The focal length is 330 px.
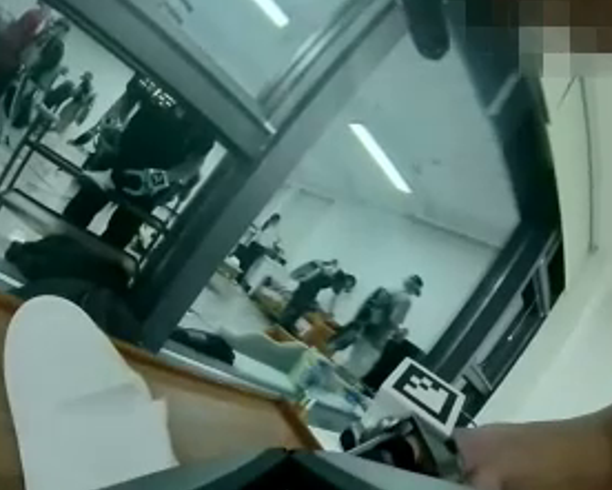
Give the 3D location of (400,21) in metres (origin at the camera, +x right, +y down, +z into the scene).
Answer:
(0.253, -0.597, 0.812)

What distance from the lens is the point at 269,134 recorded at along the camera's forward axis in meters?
0.763

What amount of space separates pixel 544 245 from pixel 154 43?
2218 millimetres

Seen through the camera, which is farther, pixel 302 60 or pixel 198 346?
pixel 198 346

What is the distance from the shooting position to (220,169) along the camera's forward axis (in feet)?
2.647

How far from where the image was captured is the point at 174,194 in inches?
32.89

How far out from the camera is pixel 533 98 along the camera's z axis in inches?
51.44

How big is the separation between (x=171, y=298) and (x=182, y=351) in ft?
1.184

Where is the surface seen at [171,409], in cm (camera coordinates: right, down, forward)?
(-14.4, 17.5, 31.3)

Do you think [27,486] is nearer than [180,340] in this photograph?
Yes

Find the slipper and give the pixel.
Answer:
(85, 406)

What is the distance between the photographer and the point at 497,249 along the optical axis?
6.773 feet

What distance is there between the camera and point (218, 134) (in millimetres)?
737

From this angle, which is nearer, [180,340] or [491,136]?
[180,340]

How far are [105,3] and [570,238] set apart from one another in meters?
2.627

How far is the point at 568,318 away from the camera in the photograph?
2253mm

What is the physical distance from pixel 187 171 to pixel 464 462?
0.819m

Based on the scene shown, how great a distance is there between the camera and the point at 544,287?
6.928 ft
